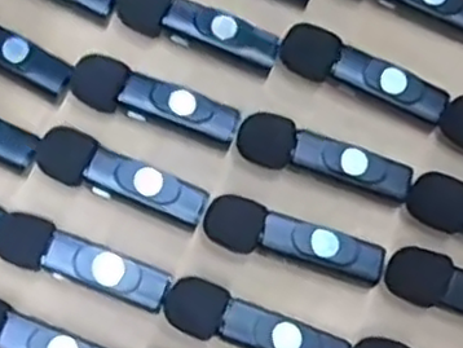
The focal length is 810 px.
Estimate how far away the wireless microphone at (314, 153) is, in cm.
29.8
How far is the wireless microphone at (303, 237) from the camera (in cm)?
28.9
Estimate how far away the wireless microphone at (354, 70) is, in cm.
30.9
